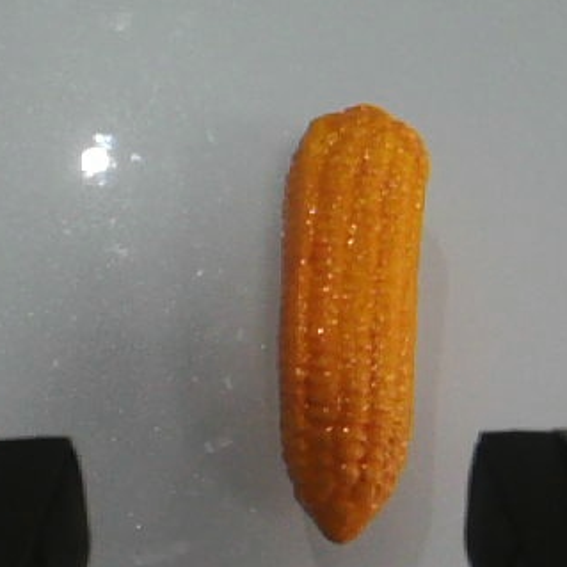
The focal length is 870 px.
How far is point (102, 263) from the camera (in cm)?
30.6
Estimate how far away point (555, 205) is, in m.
0.315
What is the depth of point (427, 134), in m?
0.327
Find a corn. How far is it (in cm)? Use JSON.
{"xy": [358, 173], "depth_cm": 27.2}
